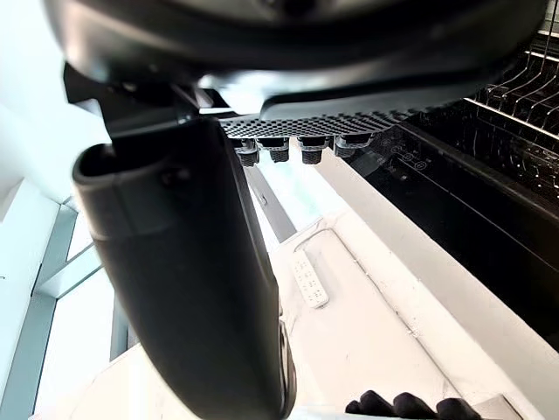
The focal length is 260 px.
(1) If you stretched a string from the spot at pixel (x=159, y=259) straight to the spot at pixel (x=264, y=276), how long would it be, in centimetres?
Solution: 2.5cm
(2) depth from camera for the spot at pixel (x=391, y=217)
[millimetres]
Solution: 316mm
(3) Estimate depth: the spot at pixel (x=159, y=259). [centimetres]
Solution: 4.7cm
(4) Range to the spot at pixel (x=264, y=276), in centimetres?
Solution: 6.4cm
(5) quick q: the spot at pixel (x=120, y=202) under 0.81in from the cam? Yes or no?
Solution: No
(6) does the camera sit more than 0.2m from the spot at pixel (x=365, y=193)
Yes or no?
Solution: Yes
